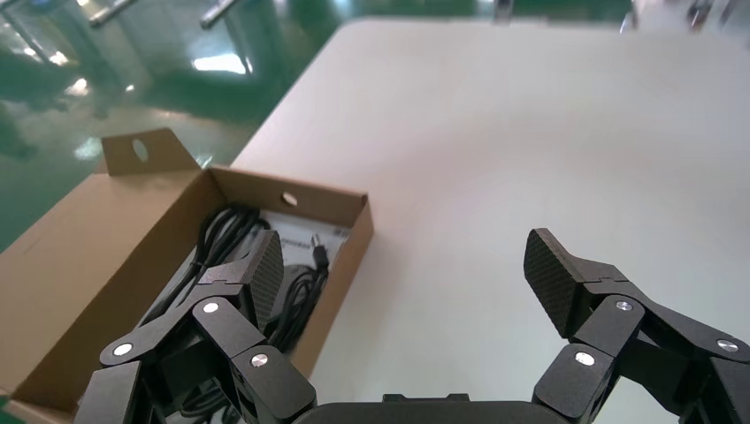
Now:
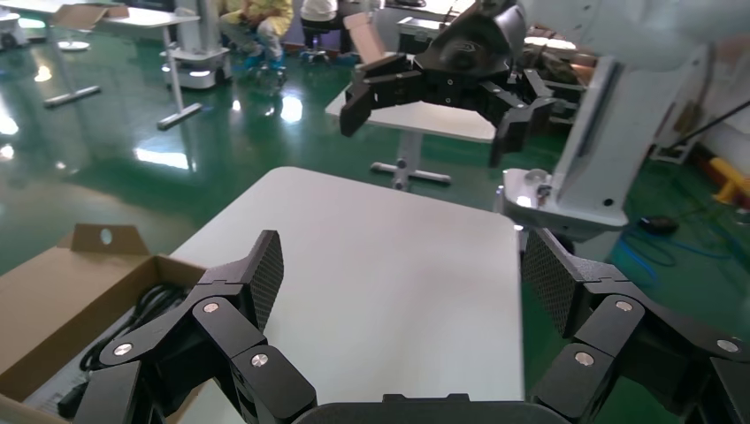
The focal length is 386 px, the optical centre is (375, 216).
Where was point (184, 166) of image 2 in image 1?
[241, 69]
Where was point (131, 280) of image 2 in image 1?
[184, 207]
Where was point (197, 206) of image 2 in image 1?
[261, 106]
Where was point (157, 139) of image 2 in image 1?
[204, 39]
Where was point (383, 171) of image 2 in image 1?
hidden
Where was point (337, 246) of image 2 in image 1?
[458, 119]
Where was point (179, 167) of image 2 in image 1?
[237, 71]
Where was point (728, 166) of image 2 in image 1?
out of view
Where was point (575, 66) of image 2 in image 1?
out of view
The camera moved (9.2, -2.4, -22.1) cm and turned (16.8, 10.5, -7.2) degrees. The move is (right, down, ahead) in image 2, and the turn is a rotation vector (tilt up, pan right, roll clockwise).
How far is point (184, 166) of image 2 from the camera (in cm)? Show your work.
Same point in image 1: (241, 69)
Lens distortion: small
With the camera's turn undone = (241, 69) rotated by (-16.8, -10.5, 7.2) degrees = (182, 163)
Disparity in y = 163 - 166 = -3 px, too small to triangulate
Estimated depth ~ 245.4 cm
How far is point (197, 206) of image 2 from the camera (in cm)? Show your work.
Same point in image 1: (261, 106)
Lens distortion: small
With the camera's turn undone = (261, 106) rotated by (-16.8, -10.5, 7.2) degrees = (194, 200)
Disparity in y = 200 - 206 = -6 px, too small to triangulate
Estimated depth ~ 210.7 cm
